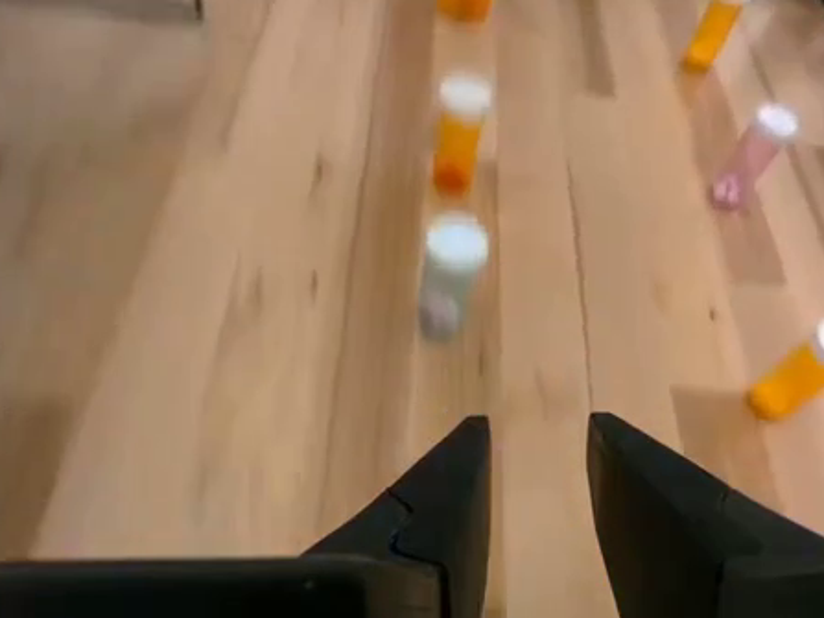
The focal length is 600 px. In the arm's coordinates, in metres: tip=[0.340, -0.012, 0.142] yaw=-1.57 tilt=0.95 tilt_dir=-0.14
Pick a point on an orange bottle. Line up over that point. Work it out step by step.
Orange bottle: at (467, 91)
Where the gripper would land: (435, 598)
Gap right in the picture ≈ -0.004 m
Gap up in the picture ≈ 0.227 m
Picture right, in the arm's axes = (cos(yaw), sin(yaw)) = (cos(-1.57), sin(-1.57)) = (0.001, -1.000)
Picture up, in the arm's axes = (-sin(yaw), cos(yaw)) = (1.000, 0.001)
Move = gap right * picture right + gap up * picture up = -0.004 * (0.001, -1.000) + 0.227 * (1.000, 0.001) = (0.227, 0.004) m
New position = tip + move = (0.340, -0.012) + (0.227, 0.004) = (0.567, -0.008) m
Length of the move = sqrt(0.227^2 + 0.004^2) = 0.227 m
Lined up to begin with (within 0.02 m)? 0.227 >= 0.02, so no
